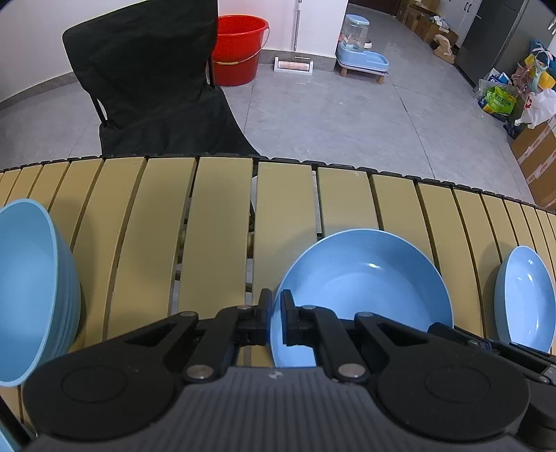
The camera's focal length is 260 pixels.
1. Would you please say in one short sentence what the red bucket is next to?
The red bucket is next to the black chair.
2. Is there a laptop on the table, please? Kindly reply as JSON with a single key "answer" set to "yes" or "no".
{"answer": "no"}
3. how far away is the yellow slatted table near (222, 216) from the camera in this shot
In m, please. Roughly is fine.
~0.23 meters
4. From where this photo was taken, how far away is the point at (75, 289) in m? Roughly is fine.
~0.14 meters
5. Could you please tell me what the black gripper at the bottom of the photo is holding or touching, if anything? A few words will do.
Possibly touching a light blue cup
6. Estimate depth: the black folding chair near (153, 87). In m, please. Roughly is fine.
~0.52 meters
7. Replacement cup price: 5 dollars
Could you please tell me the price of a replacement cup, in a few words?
5 dollars
